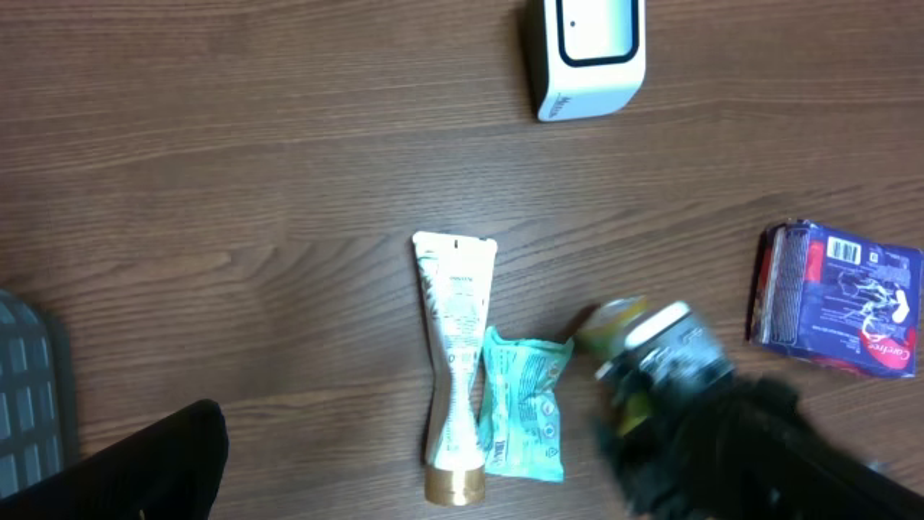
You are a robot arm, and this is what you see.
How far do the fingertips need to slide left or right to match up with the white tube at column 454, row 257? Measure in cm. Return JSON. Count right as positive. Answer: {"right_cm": -0.9}
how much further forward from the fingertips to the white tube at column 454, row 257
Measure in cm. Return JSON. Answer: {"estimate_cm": 28.1}
